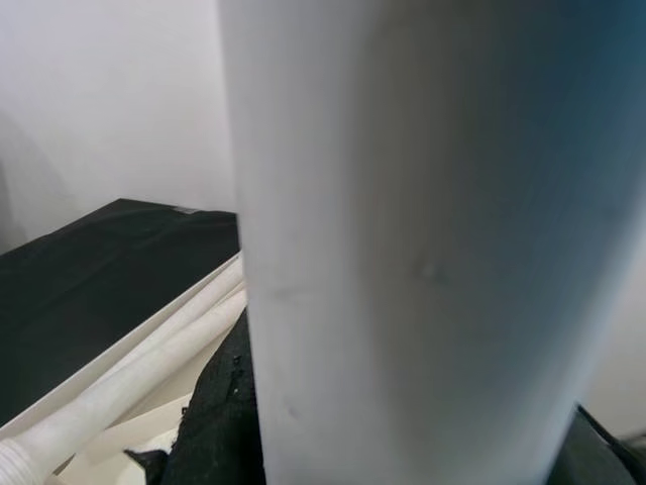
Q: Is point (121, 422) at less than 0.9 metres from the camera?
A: Yep
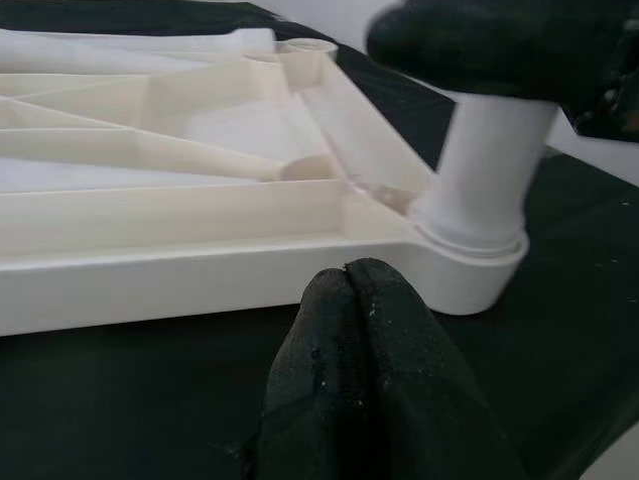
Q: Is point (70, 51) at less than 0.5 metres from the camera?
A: Yep
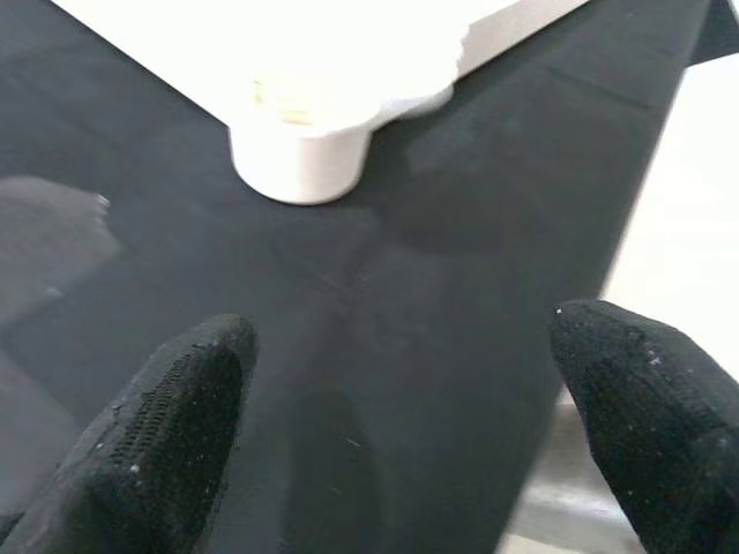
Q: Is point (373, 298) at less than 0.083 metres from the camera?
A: Nope
